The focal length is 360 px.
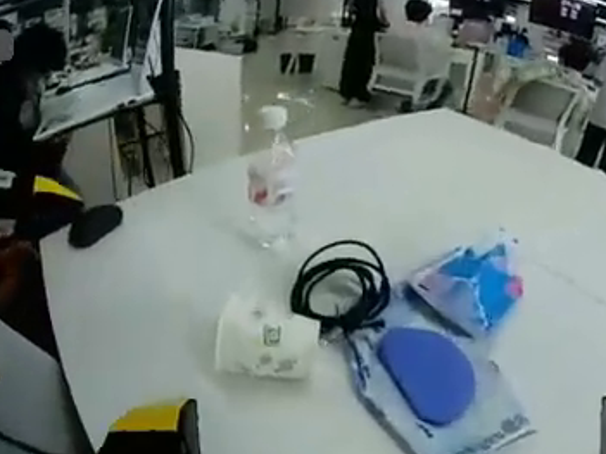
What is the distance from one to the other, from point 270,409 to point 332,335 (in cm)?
10.0

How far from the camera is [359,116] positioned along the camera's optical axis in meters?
3.474

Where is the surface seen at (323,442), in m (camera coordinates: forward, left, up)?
(0.262, -0.008, -0.175)

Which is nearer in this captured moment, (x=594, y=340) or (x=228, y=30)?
(x=594, y=340)

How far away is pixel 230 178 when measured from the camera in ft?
2.133

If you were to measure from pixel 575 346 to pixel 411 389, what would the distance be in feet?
0.705

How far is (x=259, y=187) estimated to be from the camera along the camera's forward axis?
0.431m

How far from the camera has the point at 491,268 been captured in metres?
0.368

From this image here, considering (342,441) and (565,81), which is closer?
(342,441)

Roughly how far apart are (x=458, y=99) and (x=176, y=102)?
11.319 ft

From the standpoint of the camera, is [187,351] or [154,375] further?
[187,351]

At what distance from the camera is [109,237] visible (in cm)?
50.7

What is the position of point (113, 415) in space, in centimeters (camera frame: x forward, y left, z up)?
(27.7, 19.1, -16.6)

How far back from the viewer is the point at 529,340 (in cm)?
33.1

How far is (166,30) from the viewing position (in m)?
0.729

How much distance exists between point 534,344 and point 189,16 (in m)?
6.741

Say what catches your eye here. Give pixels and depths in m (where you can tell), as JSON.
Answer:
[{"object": "paper cup", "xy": [265, 340], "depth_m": 0.293}, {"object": "clear bag", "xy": [442, 396]}, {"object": "bottle", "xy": [270, 178], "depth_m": 0.423}]

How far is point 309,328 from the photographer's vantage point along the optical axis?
0.302 meters
